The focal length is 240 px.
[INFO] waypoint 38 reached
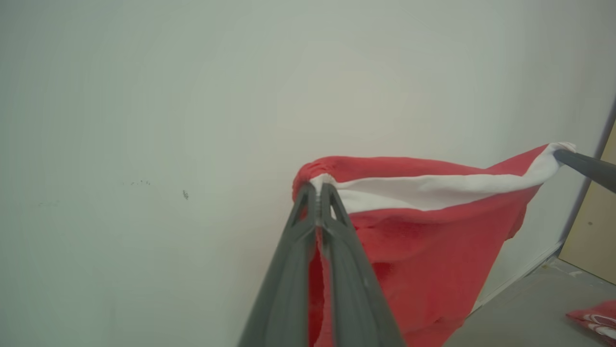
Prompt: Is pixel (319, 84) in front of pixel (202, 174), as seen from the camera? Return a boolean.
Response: False

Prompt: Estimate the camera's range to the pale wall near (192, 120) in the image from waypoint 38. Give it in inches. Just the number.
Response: 8

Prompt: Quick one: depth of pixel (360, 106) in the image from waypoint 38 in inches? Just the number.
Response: 12

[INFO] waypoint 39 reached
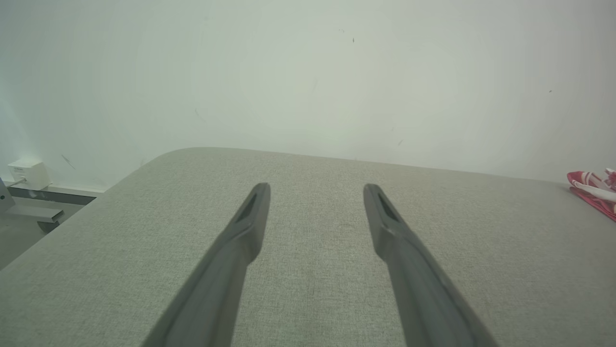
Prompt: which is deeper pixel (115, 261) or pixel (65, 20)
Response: pixel (65, 20)

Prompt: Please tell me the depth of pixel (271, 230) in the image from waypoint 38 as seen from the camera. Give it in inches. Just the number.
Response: 11

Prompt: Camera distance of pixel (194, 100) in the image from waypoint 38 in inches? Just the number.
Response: 8

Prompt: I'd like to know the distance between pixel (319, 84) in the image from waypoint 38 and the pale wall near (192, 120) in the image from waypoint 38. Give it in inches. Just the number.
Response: 6

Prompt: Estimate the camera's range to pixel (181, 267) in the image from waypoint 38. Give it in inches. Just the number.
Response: 9

